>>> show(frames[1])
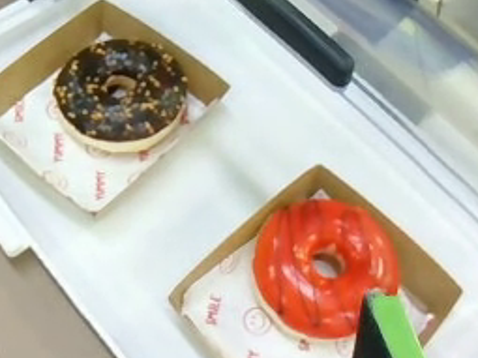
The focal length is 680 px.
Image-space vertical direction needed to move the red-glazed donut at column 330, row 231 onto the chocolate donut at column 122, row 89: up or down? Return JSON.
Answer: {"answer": "up"}
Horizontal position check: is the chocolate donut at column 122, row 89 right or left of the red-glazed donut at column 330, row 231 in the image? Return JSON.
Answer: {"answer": "left"}
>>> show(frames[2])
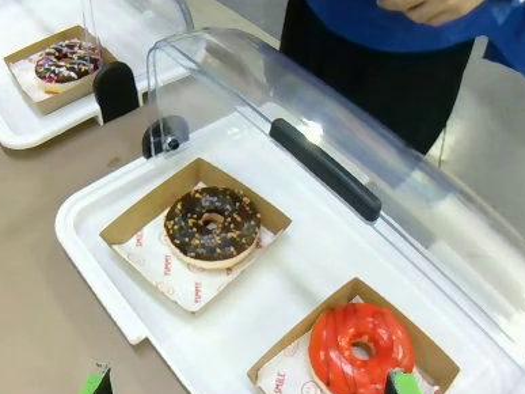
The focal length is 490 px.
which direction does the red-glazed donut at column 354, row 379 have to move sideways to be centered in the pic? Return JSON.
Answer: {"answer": "left"}
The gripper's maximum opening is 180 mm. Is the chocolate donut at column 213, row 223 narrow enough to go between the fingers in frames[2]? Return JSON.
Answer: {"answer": true}
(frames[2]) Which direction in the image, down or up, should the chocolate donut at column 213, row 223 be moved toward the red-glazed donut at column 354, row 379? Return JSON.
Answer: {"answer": "down"}
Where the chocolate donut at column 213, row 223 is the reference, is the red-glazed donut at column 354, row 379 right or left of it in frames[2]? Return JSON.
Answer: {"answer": "right"}
